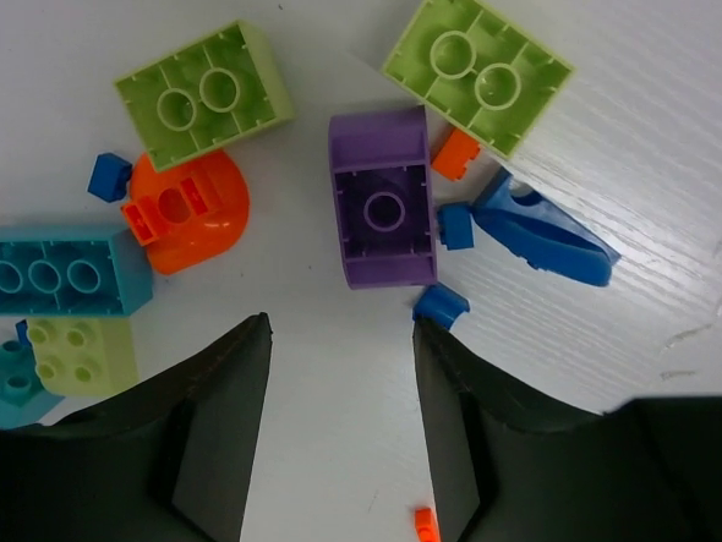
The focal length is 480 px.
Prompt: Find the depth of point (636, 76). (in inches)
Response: Around 6.0 in.

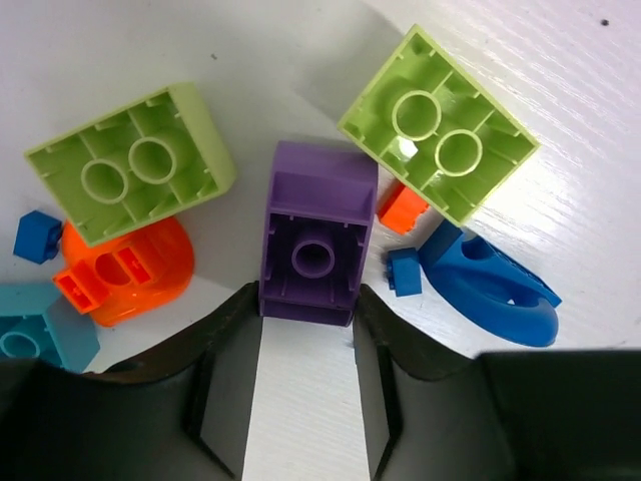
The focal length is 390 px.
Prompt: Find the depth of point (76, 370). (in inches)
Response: Around 5.6 in.

